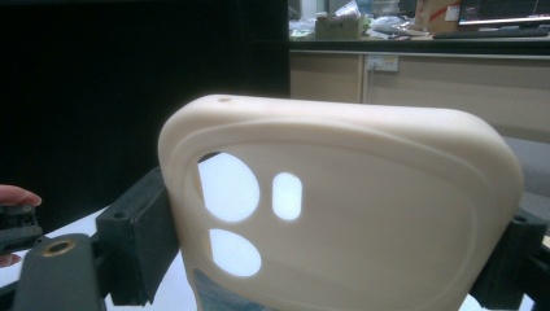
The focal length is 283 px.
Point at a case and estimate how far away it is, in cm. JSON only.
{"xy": [338, 207], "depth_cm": 6.8}
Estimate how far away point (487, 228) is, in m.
0.062
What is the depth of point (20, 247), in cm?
21.7
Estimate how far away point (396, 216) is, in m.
0.065
